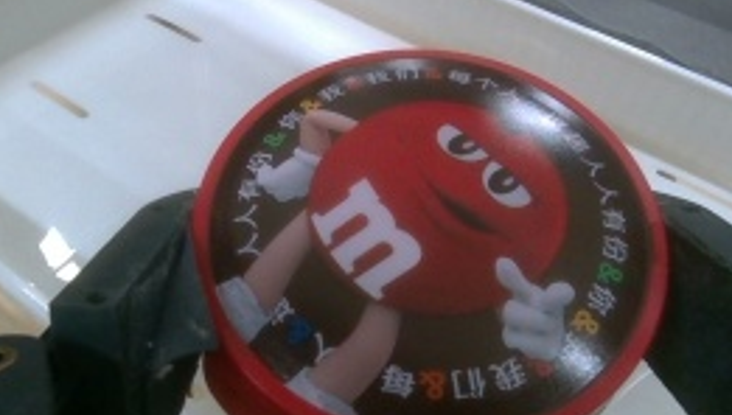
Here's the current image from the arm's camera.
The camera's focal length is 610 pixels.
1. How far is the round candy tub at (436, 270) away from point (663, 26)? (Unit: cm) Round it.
156 cm
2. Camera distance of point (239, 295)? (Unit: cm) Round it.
8 cm
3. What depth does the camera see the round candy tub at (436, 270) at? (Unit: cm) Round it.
8 cm
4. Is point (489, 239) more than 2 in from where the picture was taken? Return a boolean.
True
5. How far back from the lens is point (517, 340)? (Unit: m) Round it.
0.08 m
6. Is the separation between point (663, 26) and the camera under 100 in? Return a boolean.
True
